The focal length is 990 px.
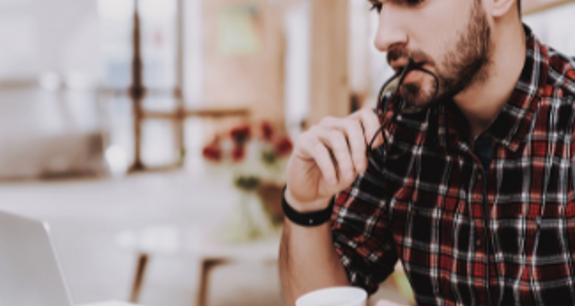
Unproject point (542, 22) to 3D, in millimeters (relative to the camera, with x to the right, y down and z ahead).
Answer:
(1540, -791, 5888)

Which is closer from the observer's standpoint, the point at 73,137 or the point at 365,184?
the point at 365,184

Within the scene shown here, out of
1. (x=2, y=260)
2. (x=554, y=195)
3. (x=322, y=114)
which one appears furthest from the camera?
(x=322, y=114)

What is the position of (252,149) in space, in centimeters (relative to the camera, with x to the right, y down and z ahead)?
(-14, -1, 403)

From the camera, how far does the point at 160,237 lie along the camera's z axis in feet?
12.9

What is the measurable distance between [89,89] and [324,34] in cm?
695

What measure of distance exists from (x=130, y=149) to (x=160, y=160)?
34 centimetres

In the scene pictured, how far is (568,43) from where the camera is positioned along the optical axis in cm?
634

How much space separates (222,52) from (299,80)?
895 mm

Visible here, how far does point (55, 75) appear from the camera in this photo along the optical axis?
372 inches

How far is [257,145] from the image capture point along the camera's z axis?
13.2ft

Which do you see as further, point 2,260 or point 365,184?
point 365,184

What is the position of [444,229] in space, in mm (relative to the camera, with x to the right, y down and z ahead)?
(222, 107, 1382)

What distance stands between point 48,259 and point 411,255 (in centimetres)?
66

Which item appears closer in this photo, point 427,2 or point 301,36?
point 427,2

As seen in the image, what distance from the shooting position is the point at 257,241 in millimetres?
3861

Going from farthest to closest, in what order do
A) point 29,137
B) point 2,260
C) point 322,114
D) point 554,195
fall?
point 29,137 > point 322,114 > point 554,195 > point 2,260

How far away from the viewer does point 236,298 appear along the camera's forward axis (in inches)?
177

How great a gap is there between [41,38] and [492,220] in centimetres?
852

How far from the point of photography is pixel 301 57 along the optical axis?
1031 centimetres

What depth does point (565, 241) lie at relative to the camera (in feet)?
4.21

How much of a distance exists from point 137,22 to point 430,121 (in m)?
8.91

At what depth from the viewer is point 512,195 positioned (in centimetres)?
131
